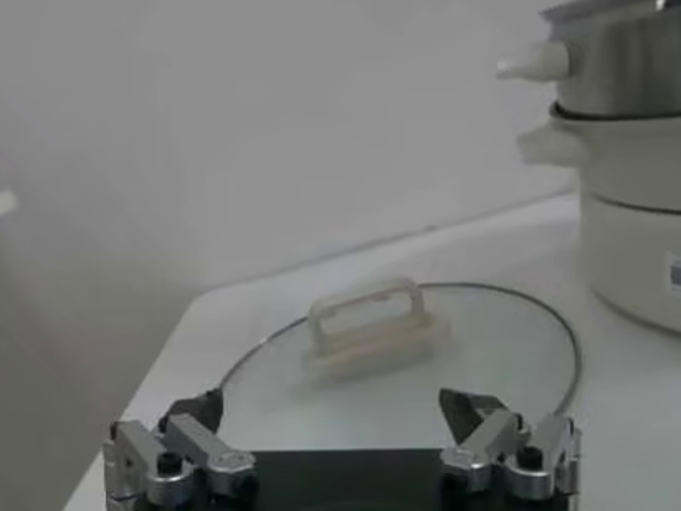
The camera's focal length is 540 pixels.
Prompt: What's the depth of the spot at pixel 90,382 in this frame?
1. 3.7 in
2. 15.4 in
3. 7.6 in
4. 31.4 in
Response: 4

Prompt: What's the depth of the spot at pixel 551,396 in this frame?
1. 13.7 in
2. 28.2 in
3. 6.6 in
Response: 1

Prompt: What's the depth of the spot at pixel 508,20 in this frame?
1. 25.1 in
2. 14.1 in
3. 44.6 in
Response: 1

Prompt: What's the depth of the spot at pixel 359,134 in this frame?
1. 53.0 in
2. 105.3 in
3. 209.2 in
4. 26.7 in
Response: 4

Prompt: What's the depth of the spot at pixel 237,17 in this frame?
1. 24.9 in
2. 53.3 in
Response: 1

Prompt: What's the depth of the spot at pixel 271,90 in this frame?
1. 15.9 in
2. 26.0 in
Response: 2

